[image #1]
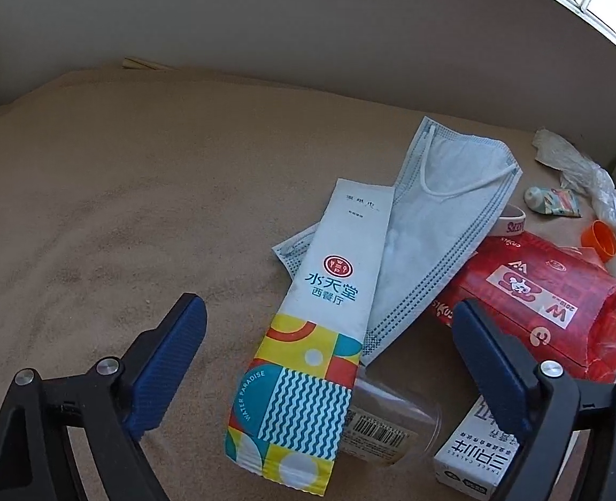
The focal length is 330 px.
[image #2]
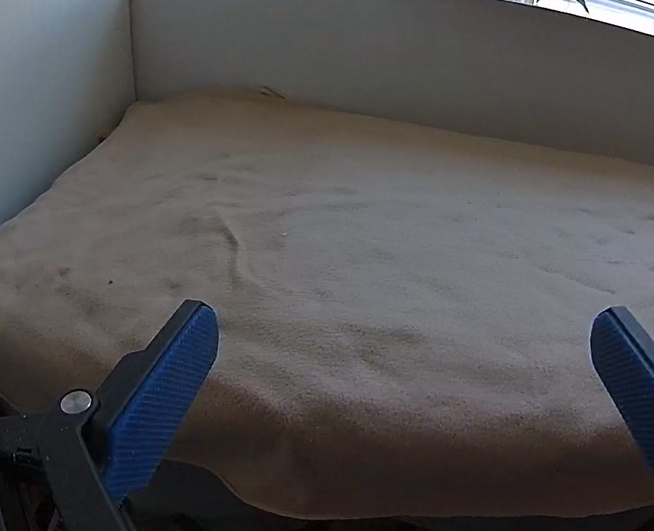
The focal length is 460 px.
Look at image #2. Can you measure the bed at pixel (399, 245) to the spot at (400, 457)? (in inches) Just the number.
7.2
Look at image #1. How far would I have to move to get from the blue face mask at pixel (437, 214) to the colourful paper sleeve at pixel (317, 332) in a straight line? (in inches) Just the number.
4.3
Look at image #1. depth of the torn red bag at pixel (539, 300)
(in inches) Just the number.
5.5
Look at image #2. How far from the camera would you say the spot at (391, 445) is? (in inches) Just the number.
9.9
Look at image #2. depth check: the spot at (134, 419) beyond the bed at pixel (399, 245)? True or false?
False
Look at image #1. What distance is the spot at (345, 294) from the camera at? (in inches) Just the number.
6.1
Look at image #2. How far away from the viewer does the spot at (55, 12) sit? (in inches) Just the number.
17.9
